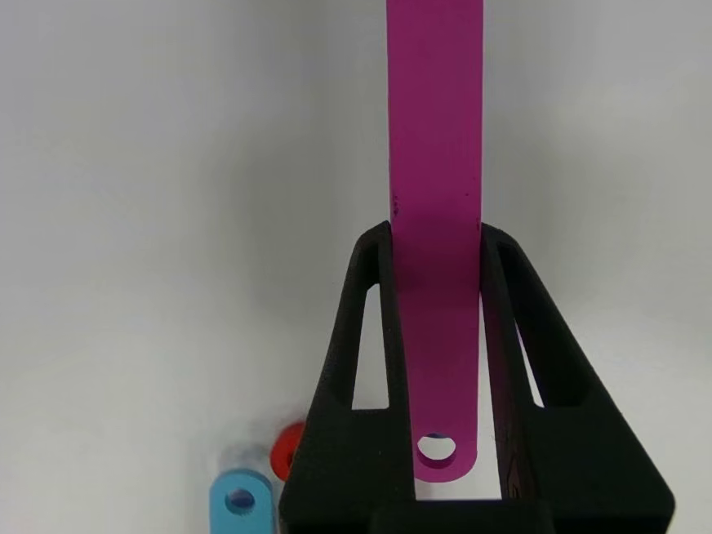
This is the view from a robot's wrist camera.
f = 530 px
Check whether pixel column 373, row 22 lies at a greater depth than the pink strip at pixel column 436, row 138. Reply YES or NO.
YES
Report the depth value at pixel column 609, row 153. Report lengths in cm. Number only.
15.6
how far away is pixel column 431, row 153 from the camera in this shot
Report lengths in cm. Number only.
11.2
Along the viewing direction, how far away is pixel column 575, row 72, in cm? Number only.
15.3
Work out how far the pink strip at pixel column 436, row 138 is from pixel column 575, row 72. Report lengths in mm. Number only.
72
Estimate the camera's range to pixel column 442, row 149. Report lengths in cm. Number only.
11.2
